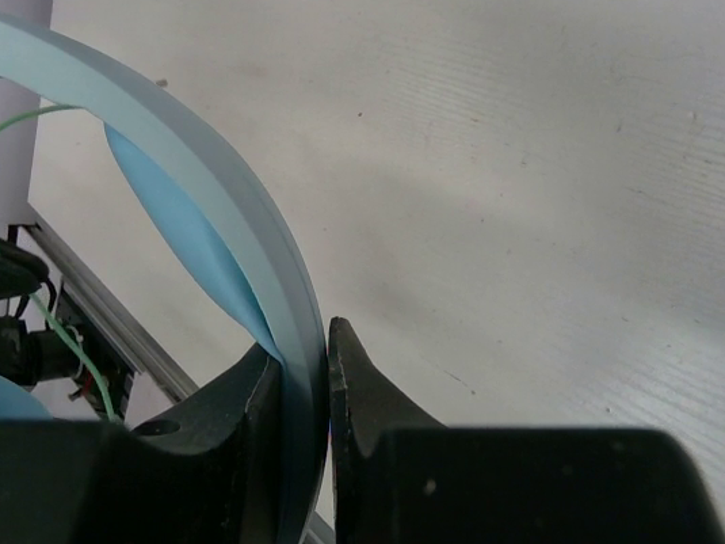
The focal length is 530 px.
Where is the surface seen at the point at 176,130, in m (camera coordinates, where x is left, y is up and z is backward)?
(0.035, 0.027, -0.098)

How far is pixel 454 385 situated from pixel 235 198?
245 millimetres

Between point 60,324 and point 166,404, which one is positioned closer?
point 166,404

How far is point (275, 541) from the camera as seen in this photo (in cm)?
10.7

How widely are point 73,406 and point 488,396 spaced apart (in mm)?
607

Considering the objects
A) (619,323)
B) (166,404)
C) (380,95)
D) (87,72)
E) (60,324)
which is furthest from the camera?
(60,324)

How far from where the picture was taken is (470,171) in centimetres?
30.8

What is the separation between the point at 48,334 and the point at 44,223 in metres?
0.260

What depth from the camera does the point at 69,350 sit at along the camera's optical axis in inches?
24.39

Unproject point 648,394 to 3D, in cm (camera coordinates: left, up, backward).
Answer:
(-13.3, -5.7, -25.2)

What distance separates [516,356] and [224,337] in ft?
0.886

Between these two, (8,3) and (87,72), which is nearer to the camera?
(87,72)

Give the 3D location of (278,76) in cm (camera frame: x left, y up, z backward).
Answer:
(6.6, 15.3, -41.2)

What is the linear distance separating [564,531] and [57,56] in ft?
0.350

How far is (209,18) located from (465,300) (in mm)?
353

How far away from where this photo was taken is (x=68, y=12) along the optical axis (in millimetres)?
681

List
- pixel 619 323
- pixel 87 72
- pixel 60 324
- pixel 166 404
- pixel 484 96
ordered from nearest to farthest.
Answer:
pixel 87 72 → pixel 619 323 → pixel 484 96 → pixel 166 404 → pixel 60 324

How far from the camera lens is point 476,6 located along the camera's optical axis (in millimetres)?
303

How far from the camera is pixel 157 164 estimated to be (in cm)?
9.7

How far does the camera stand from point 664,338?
0.247 m

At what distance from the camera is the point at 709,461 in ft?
0.778

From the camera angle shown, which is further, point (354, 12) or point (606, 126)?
point (354, 12)

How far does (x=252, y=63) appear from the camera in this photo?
432 millimetres
